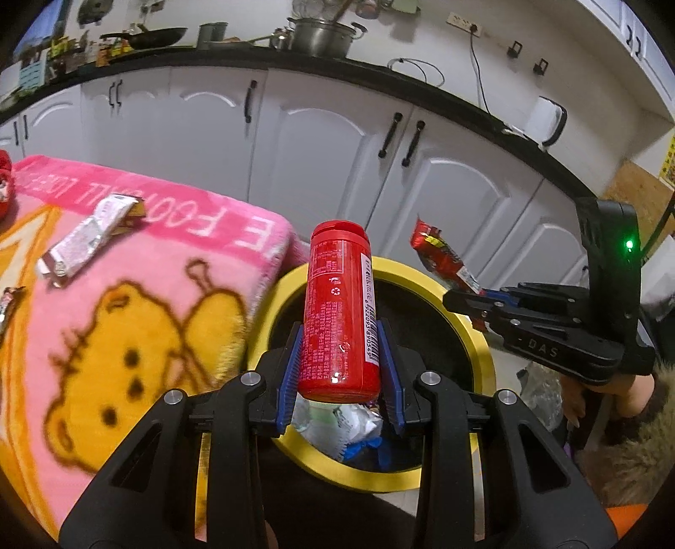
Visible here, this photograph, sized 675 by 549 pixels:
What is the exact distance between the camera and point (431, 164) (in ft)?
1.924

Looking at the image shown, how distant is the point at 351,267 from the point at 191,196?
0.790 ft

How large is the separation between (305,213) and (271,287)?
573mm

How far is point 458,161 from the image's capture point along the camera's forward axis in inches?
21.90

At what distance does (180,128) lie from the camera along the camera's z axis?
2.222ft

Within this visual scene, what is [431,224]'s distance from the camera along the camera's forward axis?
689 millimetres

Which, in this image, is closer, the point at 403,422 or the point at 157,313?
the point at 403,422

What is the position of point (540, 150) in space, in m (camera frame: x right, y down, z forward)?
(0.496, -0.287, 0.442)

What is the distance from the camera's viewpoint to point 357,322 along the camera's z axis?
10.4cm

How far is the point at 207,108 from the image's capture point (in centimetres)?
61.7

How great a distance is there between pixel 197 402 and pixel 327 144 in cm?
66.8

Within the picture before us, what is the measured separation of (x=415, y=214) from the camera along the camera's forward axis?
2.255ft

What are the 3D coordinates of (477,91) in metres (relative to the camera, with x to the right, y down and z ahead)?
(0.596, -0.755, 0.796)

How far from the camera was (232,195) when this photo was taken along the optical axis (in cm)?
80.8

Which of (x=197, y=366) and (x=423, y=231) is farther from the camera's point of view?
(x=423, y=231)

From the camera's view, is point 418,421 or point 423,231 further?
point 423,231

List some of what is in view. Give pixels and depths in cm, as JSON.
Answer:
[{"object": "blanket", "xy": [139, 321], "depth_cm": 14.3}, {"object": "red can", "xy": [340, 313], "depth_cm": 10.5}]

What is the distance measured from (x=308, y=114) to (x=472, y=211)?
50.6 centimetres
